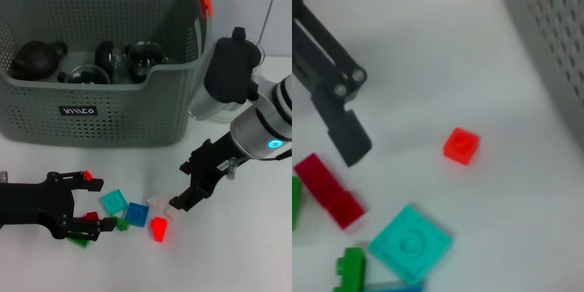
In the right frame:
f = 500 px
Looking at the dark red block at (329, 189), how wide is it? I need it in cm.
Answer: 1.6 cm
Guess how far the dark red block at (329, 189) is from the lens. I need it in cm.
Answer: 28.4 cm
